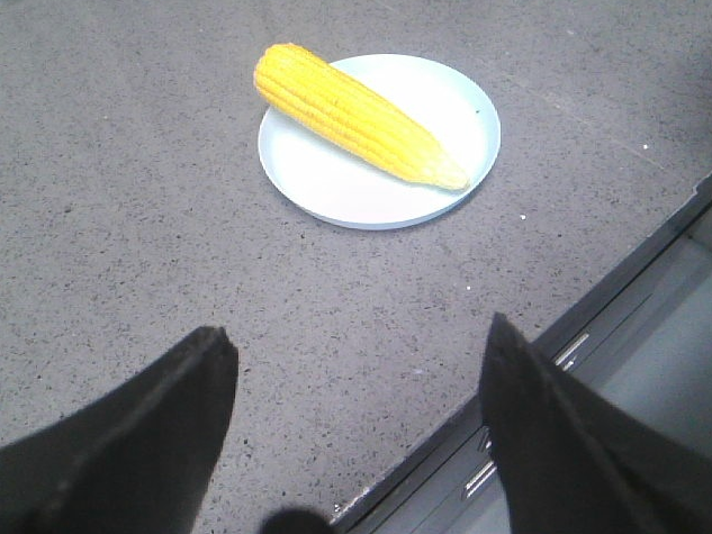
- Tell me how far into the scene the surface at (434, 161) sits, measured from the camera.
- 379 mm
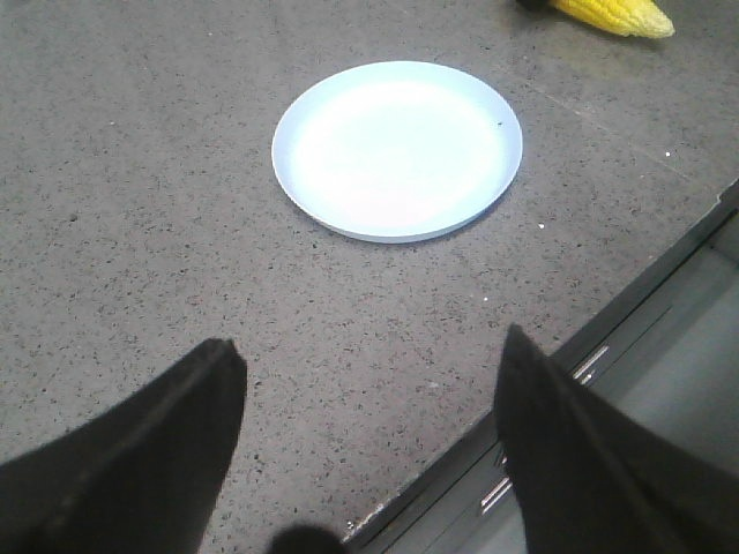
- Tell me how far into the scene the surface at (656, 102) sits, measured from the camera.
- 451 mm
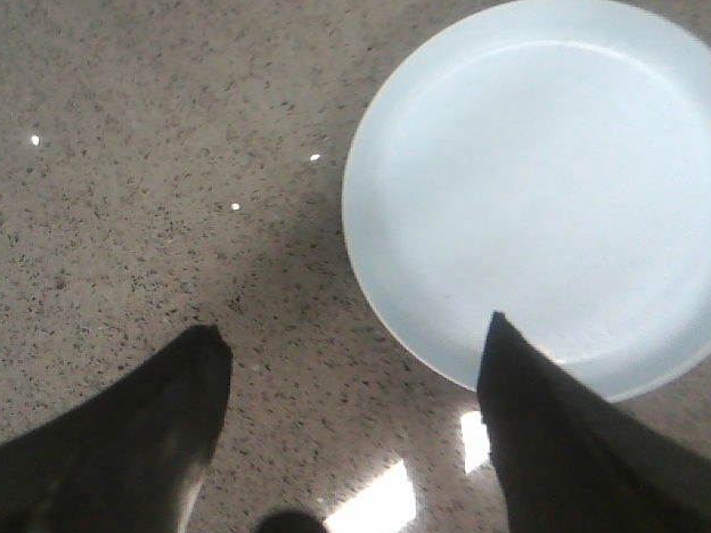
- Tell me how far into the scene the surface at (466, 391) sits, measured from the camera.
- 262 mm
